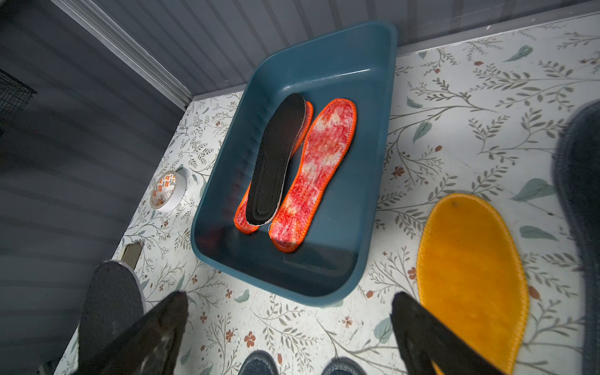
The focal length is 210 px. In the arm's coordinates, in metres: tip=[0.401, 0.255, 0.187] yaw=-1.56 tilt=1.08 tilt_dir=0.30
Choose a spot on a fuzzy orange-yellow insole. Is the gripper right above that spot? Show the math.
Fuzzy orange-yellow insole: at (472, 282)
Going straight down, the gripper lands at: (366, 313)
Error right in the image ≈ 0.099 m
Error up in the image ≈ 0.024 m
Image right, in the arm's axes = (cos(yaw), sin(yaw)) = (cos(-1.56), sin(-1.56)) = (0.011, -1.000)
Image up, in the arm's axes = (-sin(yaw), cos(yaw)) = (1.000, 0.011)
Move = error right · image right + error up · image up = 0.099 · (0.011, -1.000) + 0.024 · (1.000, 0.011) = (0.025, -0.099) m
New position = tip + move = (0.401, 0.255) + (0.025, -0.099) = (0.426, 0.156) m
Length of the move = √(0.025² + (-0.099)²) = 0.102 m
Lined up (within 0.02 m)? 0.102 ≥ 0.02, so no
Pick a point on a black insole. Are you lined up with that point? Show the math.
Black insole: at (284, 125)
Going straight down, the gripper lands at: (366, 313)
Error right in the image ≈ -0.087 m
Error up in the image ≈ 0.265 m
Image right, in the arm's axes = (cos(yaw), sin(yaw)) = (cos(-1.56), sin(-1.56)) = (0.011, -1.000)
Image up, in the arm's axes = (-sin(yaw), cos(yaw)) = (1.000, 0.011)
Move = error right · image right + error up · image up = -0.087 · (0.011, -1.000) + 0.265 · (1.000, 0.011) = (0.264, 0.090) m
New position = tip + move = (0.401, 0.255) + (0.264, 0.090) = (0.665, 0.345) m
Length of the move = √(0.264² + 0.090²) = 0.279 m
Lined up (within 0.02 m)? 0.279 ≥ 0.02, so no
